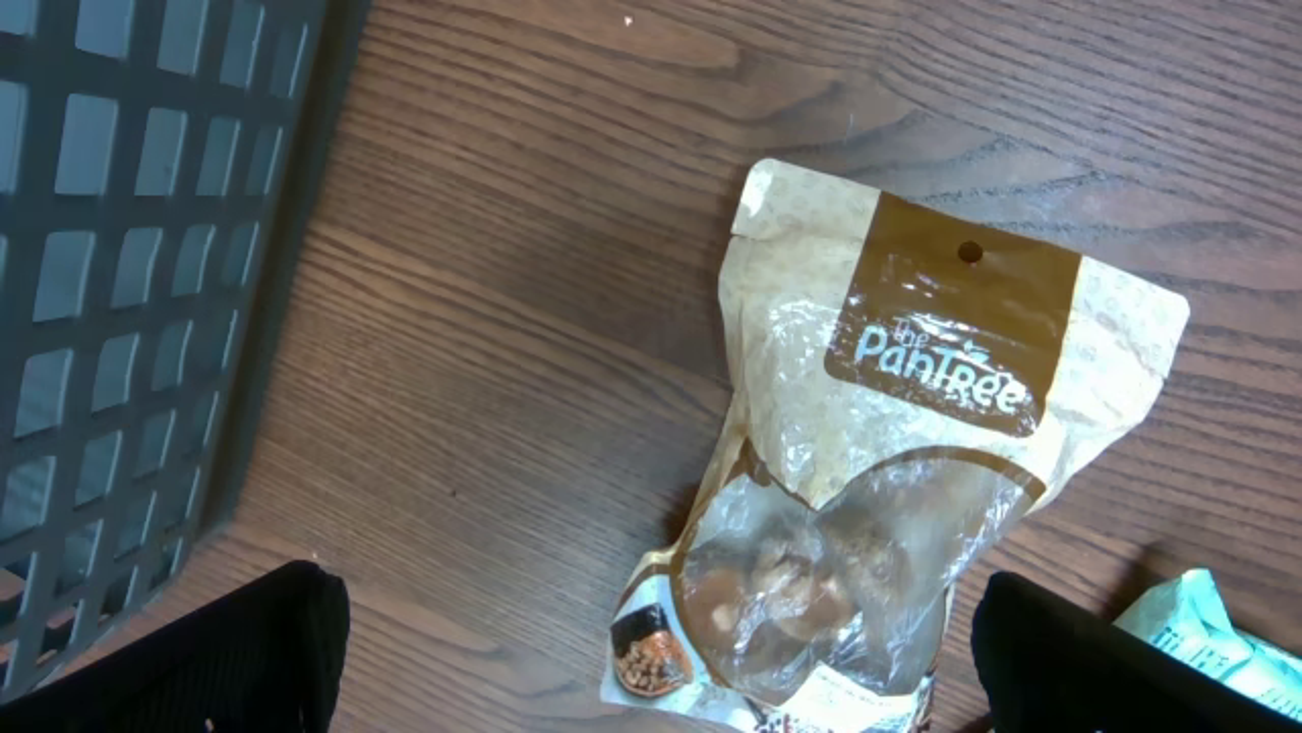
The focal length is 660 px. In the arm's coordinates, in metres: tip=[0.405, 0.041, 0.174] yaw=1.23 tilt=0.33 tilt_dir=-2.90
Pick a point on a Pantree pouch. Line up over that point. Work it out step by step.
Pantree pouch: at (951, 353)
Spot straight below the gripper: (730, 386)
Gap right in the image ≈ 0.071 m
Gap up in the image ≈ 0.018 m
Image right, in the arm's axes = (cos(yaw), sin(yaw)) = (cos(1.23), sin(1.23)) = (0.334, 0.942)
Image up, in the arm's axes = (-sin(yaw), cos(yaw)) = (-0.942, 0.334)
Move = gap right × image right + gap up × image up = 0.071 × (0.334, 0.942) + 0.018 × (-0.942, 0.334) = (0.007, 0.073) m
New position = tip + move = (0.405, 0.041) + (0.007, 0.073) = (0.412, 0.114) m
Length of the move = √(0.007² + 0.073²) = 0.073 m
Already lined up (within 0.02 m)? 0.073 ≥ 0.02, so no
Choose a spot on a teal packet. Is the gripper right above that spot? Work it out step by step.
Teal packet: at (1176, 617)
Spot straight below the gripper: (730, 386)
Gap right in the image ≈ 0.155 m
Gap up in the image ≈ -0.073 m
Image right, in the arm's axes = (cos(yaw), sin(yaw)) = (cos(1.23), sin(1.23)) = (0.334, 0.942)
Image up, in the arm's axes = (-sin(yaw), cos(yaw)) = (-0.942, 0.334)
Move = gap right × image right + gap up × image up = 0.155 × (0.334, 0.942) + (-0.073) × (-0.942, 0.334) = (0.121, 0.122) m
New position = tip + move = (0.405, 0.041) + (0.121, 0.122) = (0.526, 0.163) m
Length of the move = √(0.121² + 0.122²) = 0.172 m
Lined up (within 0.02 m)? 0.172 ≥ 0.02, so no
